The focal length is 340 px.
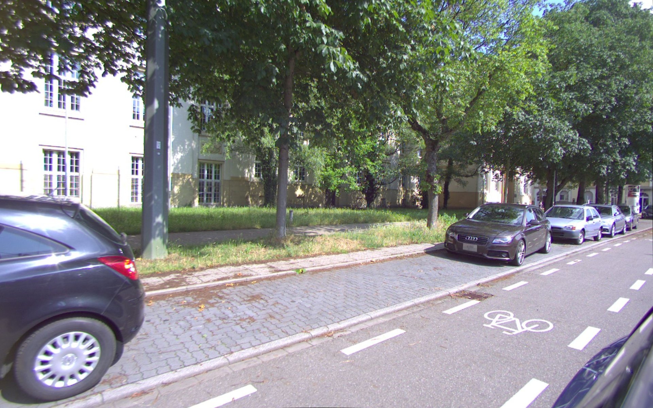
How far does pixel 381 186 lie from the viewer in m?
39.5

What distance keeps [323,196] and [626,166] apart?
73.8 ft

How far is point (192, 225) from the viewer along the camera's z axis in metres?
11.2

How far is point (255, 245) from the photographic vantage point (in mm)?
8268

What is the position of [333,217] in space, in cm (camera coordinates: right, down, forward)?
(51, 76, 1507)

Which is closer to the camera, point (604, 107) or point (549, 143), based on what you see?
point (549, 143)

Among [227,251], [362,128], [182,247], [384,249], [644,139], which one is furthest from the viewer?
[644,139]

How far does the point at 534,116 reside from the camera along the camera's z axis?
15074mm

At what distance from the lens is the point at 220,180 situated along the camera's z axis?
2566 cm

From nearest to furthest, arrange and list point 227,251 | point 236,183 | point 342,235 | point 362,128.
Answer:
point 227,251 → point 362,128 → point 342,235 → point 236,183

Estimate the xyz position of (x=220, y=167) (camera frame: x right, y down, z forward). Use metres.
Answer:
(-7.73, -2.41, 25.76)

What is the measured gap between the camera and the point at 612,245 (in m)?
12.0

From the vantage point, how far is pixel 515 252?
7766 millimetres

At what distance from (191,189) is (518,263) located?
69.2 feet

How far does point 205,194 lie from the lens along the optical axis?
93.3ft

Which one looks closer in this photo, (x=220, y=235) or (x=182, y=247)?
(x=182, y=247)

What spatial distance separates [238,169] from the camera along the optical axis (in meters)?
26.1

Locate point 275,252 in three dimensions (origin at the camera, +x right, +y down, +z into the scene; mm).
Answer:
(-1047, 1128, 7600)

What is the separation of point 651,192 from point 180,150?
68.3 meters

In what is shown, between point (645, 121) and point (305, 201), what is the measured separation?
78.5 ft

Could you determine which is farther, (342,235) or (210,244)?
(342,235)

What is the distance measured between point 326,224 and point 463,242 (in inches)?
271

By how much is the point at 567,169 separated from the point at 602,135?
2.34m
